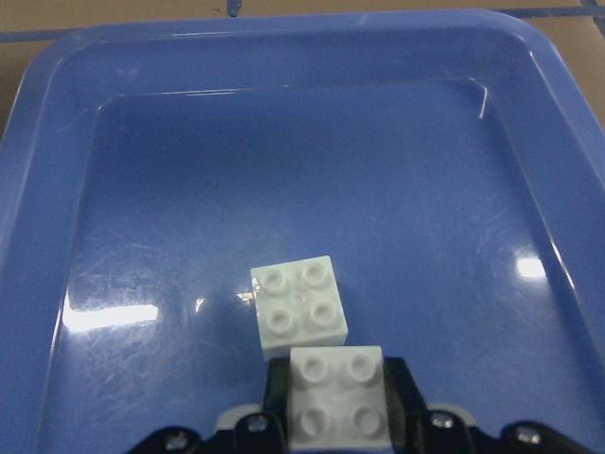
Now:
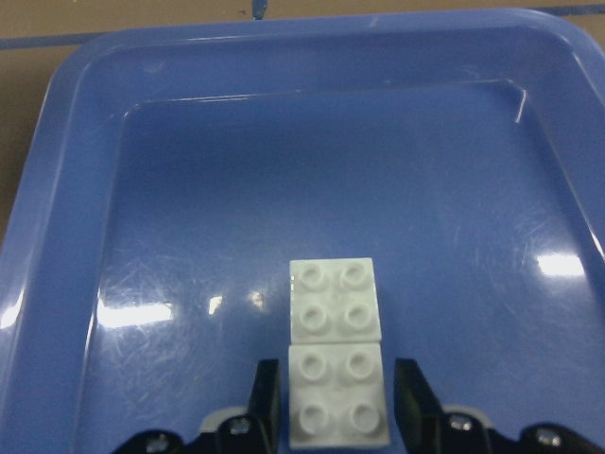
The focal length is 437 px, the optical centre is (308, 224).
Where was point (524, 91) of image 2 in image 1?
[485, 89]
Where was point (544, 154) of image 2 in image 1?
[503, 150]
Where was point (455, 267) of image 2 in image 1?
[415, 256]
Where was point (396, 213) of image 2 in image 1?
[360, 205]
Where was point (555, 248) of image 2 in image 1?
[510, 238]
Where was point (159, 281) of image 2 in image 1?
[128, 267]
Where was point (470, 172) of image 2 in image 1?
[432, 166]
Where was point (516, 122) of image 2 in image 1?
[478, 119]
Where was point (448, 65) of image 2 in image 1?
[414, 64]
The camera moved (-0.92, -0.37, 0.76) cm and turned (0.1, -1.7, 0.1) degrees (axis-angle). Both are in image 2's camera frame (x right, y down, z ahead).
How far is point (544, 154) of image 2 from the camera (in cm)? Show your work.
In image 1: (503, 150)
Lens distortion: small
Without the rotation = (503, 150) rotated by (-0.1, 1.7, -0.1) degrees = (519, 149)
Parallax in x = 519 - 544 = -25 px
Pixels from centre = 519 - 308 = 211 px
Depth = (focal length × move right - pixels from centre × move ahead) / parallax = (437 × (-0.92) - 211 × 0.76) / (-25) = (-402.04 - 160.36) / (-25) = -562.4 / (-25) = 22.5 cm
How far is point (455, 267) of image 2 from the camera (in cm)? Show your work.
In image 1: (415, 256)
Lens distortion: small
Without the rotation = (415, 256) rotated by (-0.1, 1.7, -0.1) degrees = (429, 257)
Parallax in x = 429 - 455 = -26 px
Pixels from centre = 429 - 308 = 121 px
Depth = (focal length × move right - pixels from centre × move ahead) / parallax = (437 × (-0.92) - 121 × 0.76) / (-26) = (-402.04 - 91.96) / (-26) = -494 / (-26) = 19.0 cm
